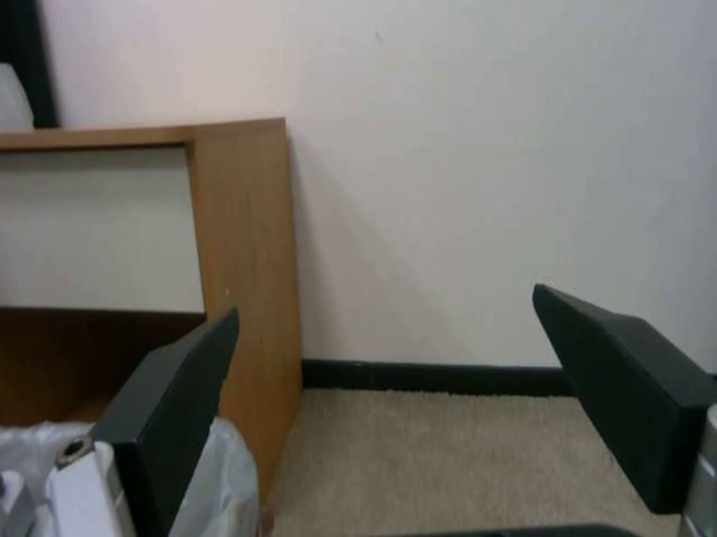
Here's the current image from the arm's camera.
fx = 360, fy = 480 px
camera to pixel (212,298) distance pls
Around 423 mm.

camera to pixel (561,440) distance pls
Around 654 mm.

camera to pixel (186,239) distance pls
Around 406 mm.

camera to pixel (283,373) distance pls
Around 663 mm.

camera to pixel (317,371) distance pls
Around 789 mm.

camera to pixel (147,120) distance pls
Around 709 mm.

